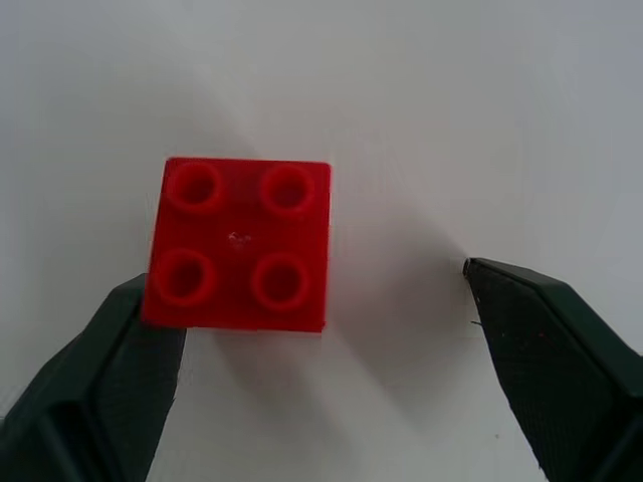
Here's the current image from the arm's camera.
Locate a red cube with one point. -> (238, 245)
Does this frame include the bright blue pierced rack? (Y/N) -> N.
